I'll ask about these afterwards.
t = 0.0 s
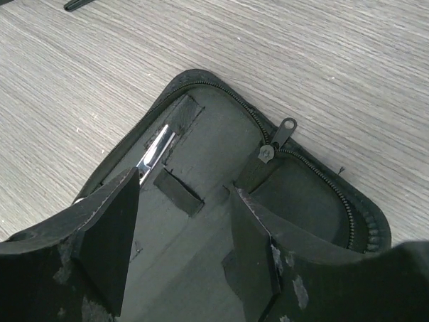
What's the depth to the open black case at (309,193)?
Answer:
8.4 inches.
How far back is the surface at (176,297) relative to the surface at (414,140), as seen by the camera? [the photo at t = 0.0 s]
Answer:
1.3 inches.
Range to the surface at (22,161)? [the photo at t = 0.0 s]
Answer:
11.4 inches.
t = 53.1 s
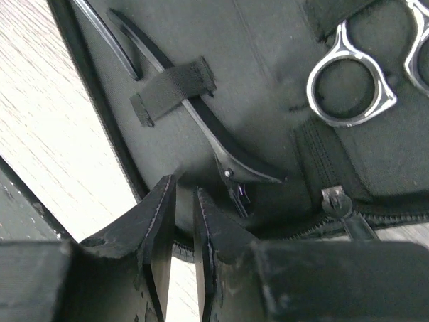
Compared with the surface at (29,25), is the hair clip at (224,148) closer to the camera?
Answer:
Yes.
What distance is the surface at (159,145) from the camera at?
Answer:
6.0 inches.
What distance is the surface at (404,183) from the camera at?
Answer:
4.7 inches.
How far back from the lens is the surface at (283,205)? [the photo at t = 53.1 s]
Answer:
5.4 inches.
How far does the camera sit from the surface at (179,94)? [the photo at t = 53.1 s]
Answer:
5.2 inches.
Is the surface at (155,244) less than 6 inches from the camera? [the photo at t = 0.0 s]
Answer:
No.
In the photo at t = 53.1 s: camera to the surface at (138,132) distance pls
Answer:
6.1 inches.
